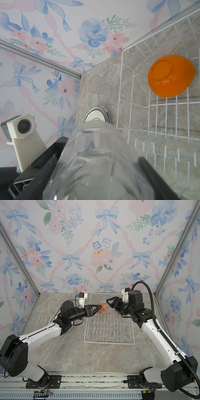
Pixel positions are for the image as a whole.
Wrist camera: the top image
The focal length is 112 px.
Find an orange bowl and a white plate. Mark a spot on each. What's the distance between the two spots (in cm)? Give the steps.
Orange bowl: at (171, 76), depth ≈ 28.0 cm
White plate: at (96, 115), depth ≈ 55.0 cm
Offset across the image ≈ 22.8 cm
Depth offset = 55.0 − 28.0 = 27.0 cm
Straight-line distance = √(offset across the image² + depth offset²) = √(22.8² + 27.0²) = 35.3 cm
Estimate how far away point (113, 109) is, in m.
0.518
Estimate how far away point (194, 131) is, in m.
0.279
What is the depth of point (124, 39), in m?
0.523
